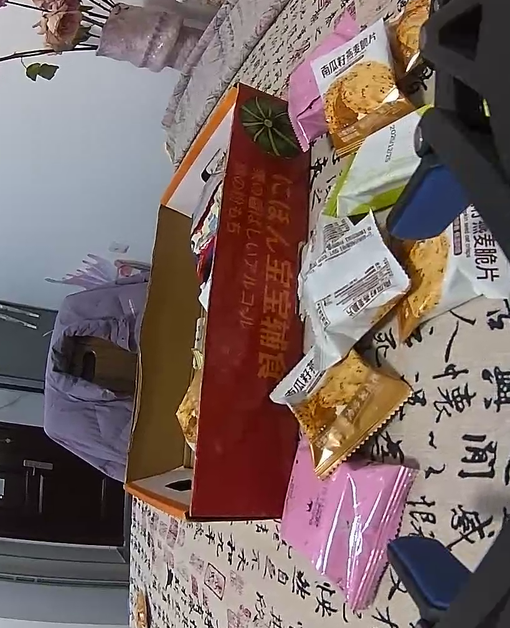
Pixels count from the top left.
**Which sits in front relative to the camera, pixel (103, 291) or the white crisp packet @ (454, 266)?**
the white crisp packet @ (454, 266)

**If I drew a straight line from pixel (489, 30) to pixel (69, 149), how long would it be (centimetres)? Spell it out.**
one hundred fifty-six centimetres

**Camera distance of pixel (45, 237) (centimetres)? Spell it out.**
two hundred one centimetres

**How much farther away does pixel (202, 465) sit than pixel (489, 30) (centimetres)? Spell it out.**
twenty centimetres

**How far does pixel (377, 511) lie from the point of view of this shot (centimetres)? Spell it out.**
nineteen centimetres

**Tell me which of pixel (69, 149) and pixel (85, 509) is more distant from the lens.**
pixel (85, 509)

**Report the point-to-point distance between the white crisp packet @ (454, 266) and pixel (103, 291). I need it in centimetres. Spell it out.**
one hundred thirty-one centimetres

